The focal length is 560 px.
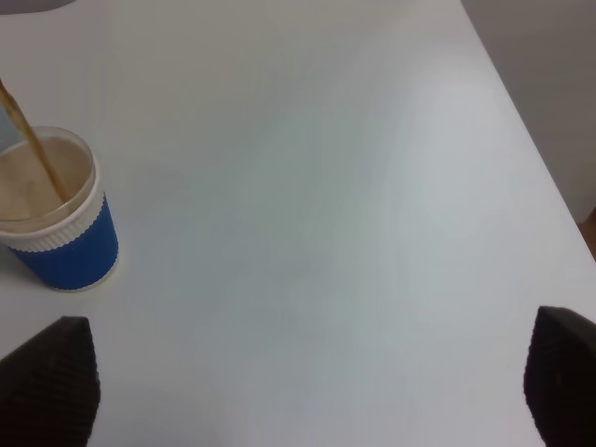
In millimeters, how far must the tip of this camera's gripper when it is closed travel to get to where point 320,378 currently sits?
252

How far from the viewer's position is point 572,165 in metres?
1.00

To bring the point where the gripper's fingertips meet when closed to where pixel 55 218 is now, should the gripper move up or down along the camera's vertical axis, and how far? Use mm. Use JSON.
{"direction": "up", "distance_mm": 36}

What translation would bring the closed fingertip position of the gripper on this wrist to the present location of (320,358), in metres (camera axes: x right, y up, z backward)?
(0.012, -0.056, -0.251)

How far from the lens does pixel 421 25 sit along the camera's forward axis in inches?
23.55

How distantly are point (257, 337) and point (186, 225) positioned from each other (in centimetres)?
11.2

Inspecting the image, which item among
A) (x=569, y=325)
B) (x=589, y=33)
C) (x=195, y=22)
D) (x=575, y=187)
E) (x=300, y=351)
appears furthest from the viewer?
(x=575, y=187)

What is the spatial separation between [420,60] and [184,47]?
0.778 feet

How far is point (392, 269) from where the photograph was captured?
413 millimetres

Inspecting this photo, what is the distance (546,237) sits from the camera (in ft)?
1.42

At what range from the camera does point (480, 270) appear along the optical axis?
16.29 inches

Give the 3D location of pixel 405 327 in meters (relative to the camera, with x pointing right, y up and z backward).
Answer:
(0.075, -0.069, -0.385)

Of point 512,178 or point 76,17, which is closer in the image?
point 512,178

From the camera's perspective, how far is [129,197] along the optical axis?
45.3 cm

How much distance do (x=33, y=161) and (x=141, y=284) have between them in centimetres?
10.9

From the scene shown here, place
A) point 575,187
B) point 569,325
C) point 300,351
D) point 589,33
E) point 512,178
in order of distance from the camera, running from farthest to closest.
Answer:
point 575,187 > point 589,33 > point 512,178 > point 300,351 > point 569,325

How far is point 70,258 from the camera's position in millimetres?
361

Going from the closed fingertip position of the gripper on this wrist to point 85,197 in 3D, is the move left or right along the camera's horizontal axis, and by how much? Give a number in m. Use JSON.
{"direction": "left", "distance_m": 0.130}

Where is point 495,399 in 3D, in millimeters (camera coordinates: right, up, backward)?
(126, -108, -356)

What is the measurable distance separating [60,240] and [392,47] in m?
0.39

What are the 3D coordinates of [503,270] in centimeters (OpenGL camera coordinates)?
(15.2, -3.2, -41.4)

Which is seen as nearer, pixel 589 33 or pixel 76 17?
pixel 76 17

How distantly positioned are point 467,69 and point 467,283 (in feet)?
0.82

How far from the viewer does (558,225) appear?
0.44 metres

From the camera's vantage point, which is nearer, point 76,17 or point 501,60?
point 76,17

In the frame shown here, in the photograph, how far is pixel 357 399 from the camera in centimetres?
35.5

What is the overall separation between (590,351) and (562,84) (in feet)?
2.80
